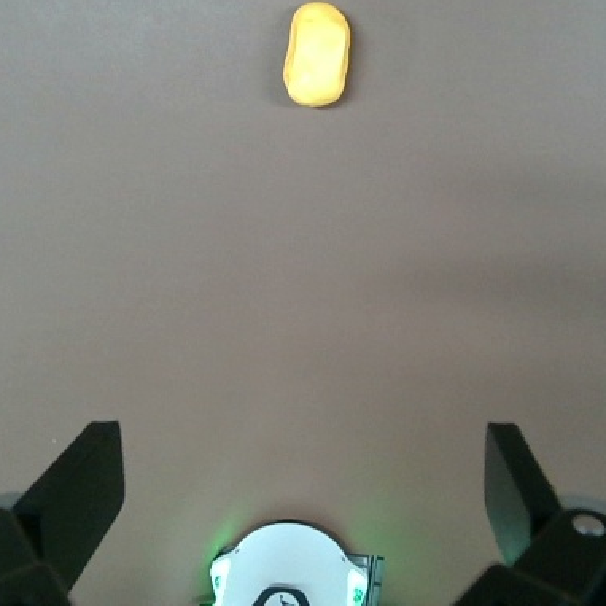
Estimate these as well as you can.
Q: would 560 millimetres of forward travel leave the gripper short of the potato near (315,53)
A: No.
